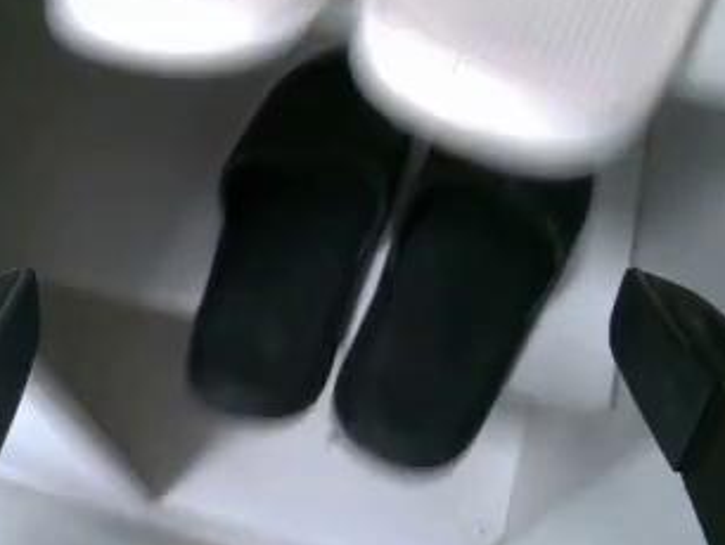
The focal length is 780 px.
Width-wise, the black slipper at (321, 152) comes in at 8.5 cm.
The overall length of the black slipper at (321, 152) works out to 20.9 cm.
